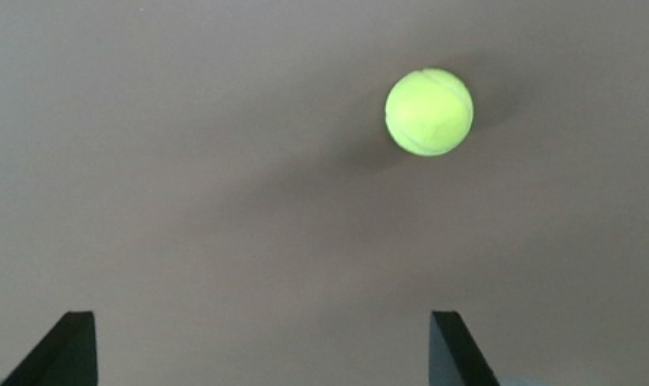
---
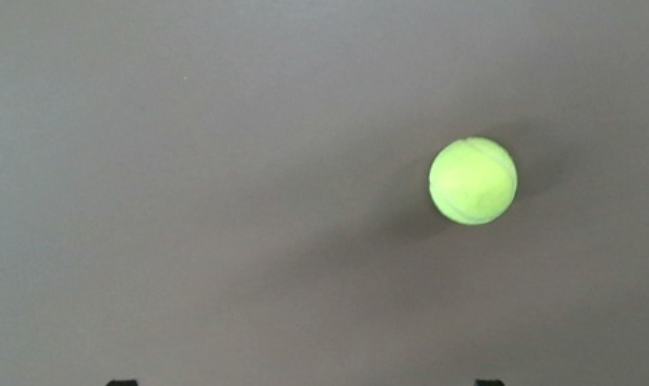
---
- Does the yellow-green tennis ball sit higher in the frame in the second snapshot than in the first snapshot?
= no
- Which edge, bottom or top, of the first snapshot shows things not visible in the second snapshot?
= bottom
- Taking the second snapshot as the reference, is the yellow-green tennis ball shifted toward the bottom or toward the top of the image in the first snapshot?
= toward the top
